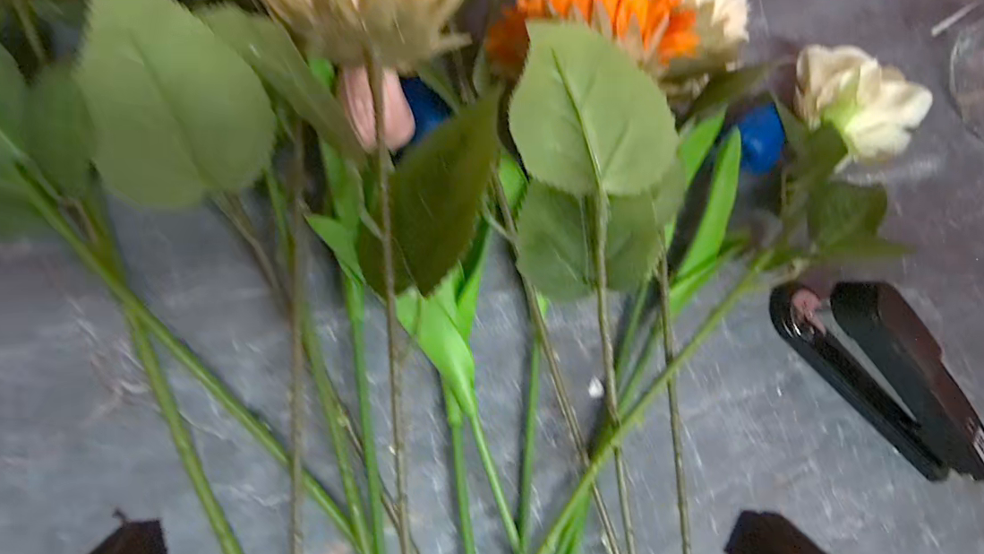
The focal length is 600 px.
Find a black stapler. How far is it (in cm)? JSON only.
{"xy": [872, 349], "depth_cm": 33.6}
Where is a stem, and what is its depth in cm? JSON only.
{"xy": [377, 76], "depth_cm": 24.4}
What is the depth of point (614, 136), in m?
0.28
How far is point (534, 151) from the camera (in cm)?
29.1
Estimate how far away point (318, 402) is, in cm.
26.9
